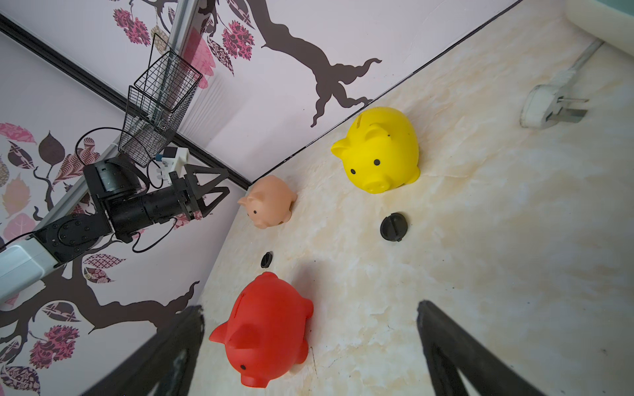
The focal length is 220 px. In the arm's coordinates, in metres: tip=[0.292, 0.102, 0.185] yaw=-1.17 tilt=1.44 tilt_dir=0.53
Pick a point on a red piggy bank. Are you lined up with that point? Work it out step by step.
Red piggy bank: at (261, 334)
Going straight down, the gripper lands: below the picture
Gap right in the picture ≈ -0.173 m
Gap up in the picture ≈ 0.068 m
Picture right, in the arm's axes = (cos(yaw), sin(yaw)) = (cos(-1.17), sin(-1.17)) = (0.390, -0.921)
Picture up, in the arm's axes = (-sin(yaw), cos(yaw)) = (0.921, 0.390)
Move = gap right · picture right + gap up · picture up = -0.173 · (0.390, -0.921) + 0.068 · (0.921, 0.390) = (-0.005, 0.186) m
New position = tip + move = (0.292, 0.102) + (-0.005, 0.186) = (0.287, 0.288) m
Distance to move = √((-0.005)² + 0.186²) = 0.186 m
Lined up (within 0.02 m)? 0.186 ≥ 0.02, so no
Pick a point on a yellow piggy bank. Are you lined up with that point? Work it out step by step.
Yellow piggy bank: at (377, 151)
Going straight down, the gripper lands: below the picture
Gap right in the picture ≈ 0.035 m
Gap up in the picture ≈ 0.199 m
Picture right, in the arm's axes = (cos(yaw), sin(yaw)) = (cos(-1.17), sin(-1.17)) = (0.390, -0.921)
Picture up, in the arm's axes = (-sin(yaw), cos(yaw)) = (0.921, 0.390)
Move = gap right · picture right + gap up · picture up = 0.035 · (0.390, -0.921) + 0.199 · (0.921, 0.390) = (0.197, 0.045) m
New position = tip + move = (0.292, 0.102) + (0.197, 0.045) = (0.489, 0.147) m
Distance to move = √(0.197² + 0.045²) = 0.202 m
Lined up (within 0.02 m)? 0.202 ≥ 0.02, so no
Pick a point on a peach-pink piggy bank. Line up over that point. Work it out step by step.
Peach-pink piggy bank: at (267, 202)
Going straight down, the gripper lands: below the picture
Gap right in the picture ≈ -0.230 m
Gap up in the picture ≈ 0.343 m
Picture right, in the arm's axes = (cos(yaw), sin(yaw)) = (cos(-1.17), sin(-1.17)) = (0.390, -0.921)
Picture up, in the arm's axes = (-sin(yaw), cos(yaw)) = (0.921, 0.390)
Move = gap right · picture right + gap up · picture up = -0.230 · (0.390, -0.921) + 0.343 · (0.921, 0.390) = (0.226, 0.346) m
New position = tip + move = (0.292, 0.102) + (0.226, 0.346) = (0.518, 0.448) m
Distance to move = √(0.226² + 0.346²) = 0.413 m
Already lined up (within 0.02 m)? 0.413 ≥ 0.02, so no
